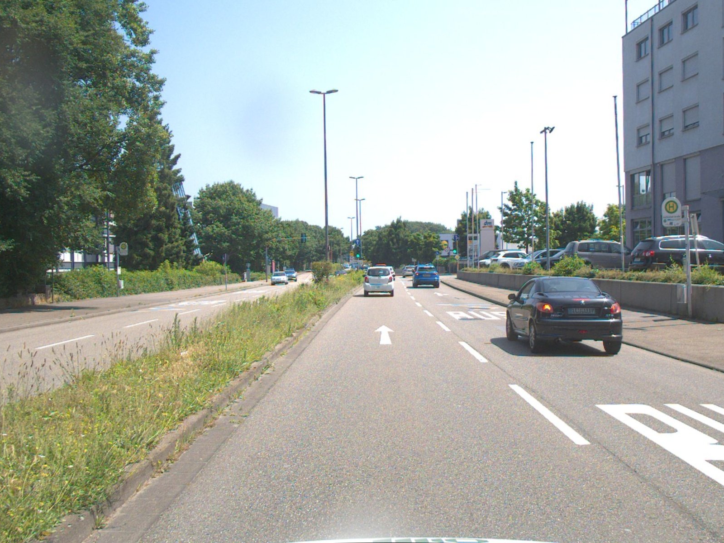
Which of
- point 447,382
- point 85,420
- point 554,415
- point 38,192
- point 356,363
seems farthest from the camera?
point 38,192

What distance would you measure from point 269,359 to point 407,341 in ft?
15.2

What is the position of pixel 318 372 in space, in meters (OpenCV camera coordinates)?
(-0.64, 1.42, 10.82)

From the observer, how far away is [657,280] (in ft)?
74.5

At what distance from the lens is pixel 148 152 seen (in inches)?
1254

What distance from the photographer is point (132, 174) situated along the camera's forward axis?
32.3 m

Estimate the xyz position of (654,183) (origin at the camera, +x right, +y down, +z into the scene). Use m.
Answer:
(19.88, -5.67, 48.94)

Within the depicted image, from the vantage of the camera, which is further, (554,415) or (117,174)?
(117,174)

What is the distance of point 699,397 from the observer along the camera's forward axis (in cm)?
869

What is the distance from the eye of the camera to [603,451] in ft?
20.4

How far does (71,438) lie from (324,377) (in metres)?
5.34

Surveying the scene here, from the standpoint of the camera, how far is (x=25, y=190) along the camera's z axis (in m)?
28.8

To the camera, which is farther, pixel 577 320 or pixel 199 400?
pixel 577 320

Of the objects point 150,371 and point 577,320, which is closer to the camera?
point 150,371

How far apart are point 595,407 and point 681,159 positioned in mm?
41972

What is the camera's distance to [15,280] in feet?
108

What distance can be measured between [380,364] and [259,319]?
308 cm

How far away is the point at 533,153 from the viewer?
40.9 m

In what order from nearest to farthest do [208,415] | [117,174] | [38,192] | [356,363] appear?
[208,415]
[356,363]
[38,192]
[117,174]

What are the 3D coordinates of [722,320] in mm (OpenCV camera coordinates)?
(8973, 1153, 17853)

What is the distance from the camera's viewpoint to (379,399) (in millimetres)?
8529

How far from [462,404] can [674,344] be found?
25.5ft

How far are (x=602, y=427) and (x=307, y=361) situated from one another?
5919 millimetres
